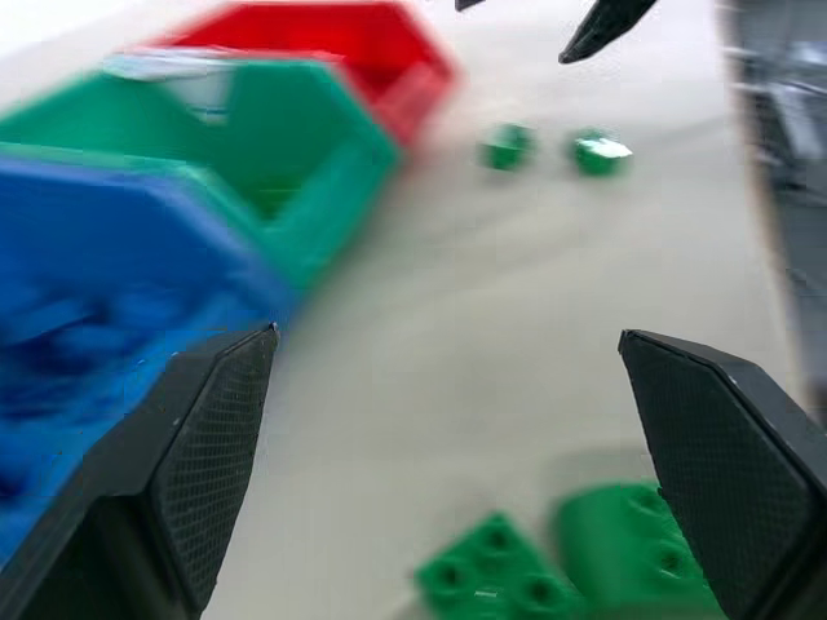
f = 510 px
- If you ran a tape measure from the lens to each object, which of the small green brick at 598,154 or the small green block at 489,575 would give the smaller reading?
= the small green block
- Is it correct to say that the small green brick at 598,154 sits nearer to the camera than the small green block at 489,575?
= no
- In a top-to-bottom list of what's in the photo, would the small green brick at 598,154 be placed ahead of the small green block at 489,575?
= yes
